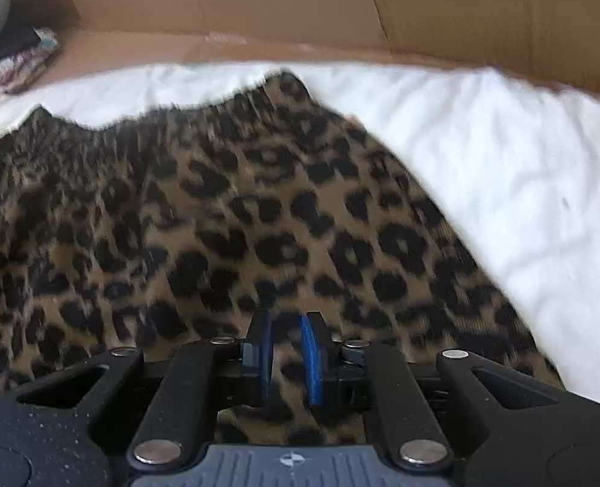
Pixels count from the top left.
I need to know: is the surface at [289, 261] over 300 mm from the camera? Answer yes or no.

No.

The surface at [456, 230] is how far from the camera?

226 mm.

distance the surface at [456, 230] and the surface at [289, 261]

89 mm.

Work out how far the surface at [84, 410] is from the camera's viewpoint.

63 mm.

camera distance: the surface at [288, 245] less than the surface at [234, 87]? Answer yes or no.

Yes.

